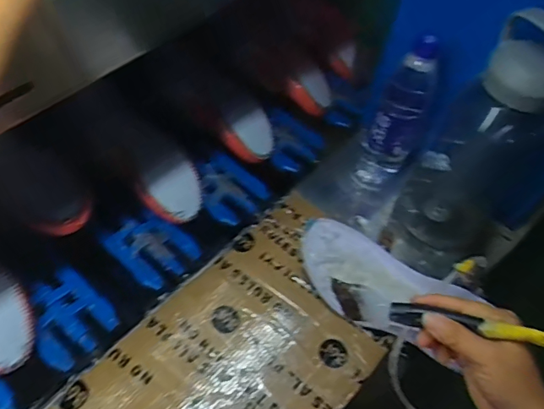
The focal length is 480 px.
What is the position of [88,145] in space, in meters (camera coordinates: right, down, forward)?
(-0.268, -0.086, 0.703)

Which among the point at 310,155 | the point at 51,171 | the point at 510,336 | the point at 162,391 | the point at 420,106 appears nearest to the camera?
the point at 510,336

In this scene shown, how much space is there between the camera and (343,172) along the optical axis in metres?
0.786

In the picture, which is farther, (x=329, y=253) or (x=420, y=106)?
(x=420, y=106)

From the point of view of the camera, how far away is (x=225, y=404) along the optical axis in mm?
531

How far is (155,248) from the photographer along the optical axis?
2.199ft

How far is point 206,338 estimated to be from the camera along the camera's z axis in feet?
1.867

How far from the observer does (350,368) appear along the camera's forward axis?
569mm

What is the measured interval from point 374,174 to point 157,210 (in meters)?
0.329

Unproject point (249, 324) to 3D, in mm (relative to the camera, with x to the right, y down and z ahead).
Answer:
(-27, 146, 589)

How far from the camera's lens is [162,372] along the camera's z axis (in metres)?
0.542

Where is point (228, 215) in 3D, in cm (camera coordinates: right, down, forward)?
(-6.5, 1.7, 72.1)

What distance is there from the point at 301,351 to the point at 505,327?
0.835 feet

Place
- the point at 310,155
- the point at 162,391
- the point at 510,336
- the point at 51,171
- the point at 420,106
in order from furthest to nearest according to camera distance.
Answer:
the point at 310,155
the point at 420,106
the point at 51,171
the point at 162,391
the point at 510,336

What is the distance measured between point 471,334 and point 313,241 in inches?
10.93

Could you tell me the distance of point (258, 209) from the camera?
72.5 cm

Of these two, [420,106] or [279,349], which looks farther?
[420,106]

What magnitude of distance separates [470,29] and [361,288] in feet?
1.901

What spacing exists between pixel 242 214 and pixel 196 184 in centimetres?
8.1

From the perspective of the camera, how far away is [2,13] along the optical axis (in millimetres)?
210

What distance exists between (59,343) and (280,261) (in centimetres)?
29.5

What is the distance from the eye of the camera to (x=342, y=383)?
0.559 meters

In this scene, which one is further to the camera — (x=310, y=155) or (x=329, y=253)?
(x=310, y=155)
